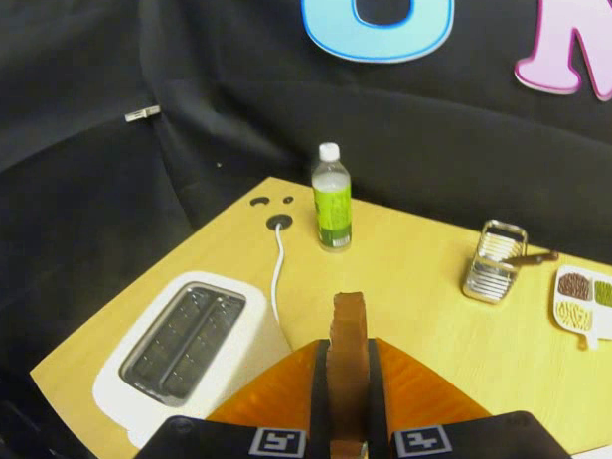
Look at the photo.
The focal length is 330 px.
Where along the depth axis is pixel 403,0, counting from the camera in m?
0.418 m or so.
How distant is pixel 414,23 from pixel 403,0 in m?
roughly 0.056 m
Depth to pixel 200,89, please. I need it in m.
0.803 m from the camera.
